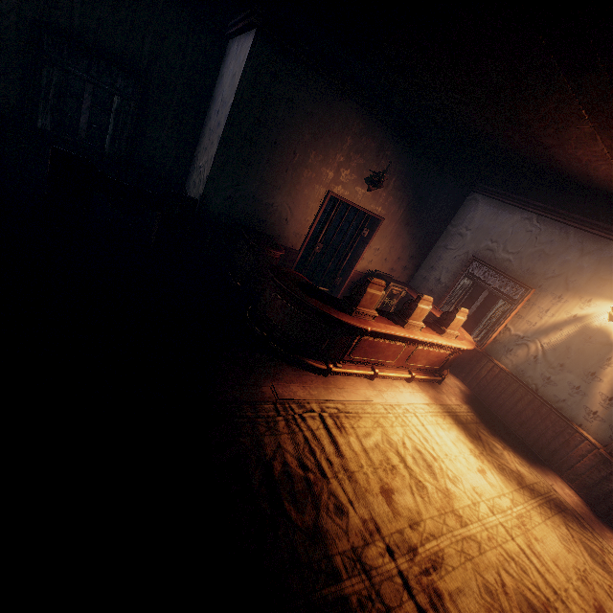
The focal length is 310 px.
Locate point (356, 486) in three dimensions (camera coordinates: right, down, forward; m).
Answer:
(0.51, 1.83, 3.13)

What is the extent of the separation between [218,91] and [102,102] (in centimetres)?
1014

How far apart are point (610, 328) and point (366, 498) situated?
5.25 metres

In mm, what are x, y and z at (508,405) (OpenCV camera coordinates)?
(4052, 1992, 6160)

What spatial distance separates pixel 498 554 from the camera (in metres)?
3.23

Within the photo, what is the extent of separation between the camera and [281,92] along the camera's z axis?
194 inches

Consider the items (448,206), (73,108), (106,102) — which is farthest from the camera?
(106,102)

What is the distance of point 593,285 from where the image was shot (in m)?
5.46

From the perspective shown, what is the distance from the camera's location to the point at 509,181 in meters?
5.98

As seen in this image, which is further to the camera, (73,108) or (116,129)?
(73,108)

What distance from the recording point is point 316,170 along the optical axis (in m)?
5.86

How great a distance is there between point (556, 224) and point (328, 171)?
4647 millimetres

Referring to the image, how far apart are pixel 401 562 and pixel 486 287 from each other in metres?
5.96

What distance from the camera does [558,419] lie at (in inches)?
216

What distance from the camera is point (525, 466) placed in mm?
5043

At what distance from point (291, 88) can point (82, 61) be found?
143 inches

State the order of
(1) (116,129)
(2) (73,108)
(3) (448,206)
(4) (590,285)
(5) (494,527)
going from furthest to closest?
(2) (73,108) → (3) (448,206) → (1) (116,129) → (4) (590,285) → (5) (494,527)

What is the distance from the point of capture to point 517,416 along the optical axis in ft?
19.7

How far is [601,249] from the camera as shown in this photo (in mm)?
5453

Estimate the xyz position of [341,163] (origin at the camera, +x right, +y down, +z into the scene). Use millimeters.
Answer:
(682, -2792, 5977)

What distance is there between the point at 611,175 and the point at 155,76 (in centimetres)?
727

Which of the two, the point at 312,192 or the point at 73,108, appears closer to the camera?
the point at 312,192

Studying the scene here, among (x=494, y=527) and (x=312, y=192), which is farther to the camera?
(x=312, y=192)
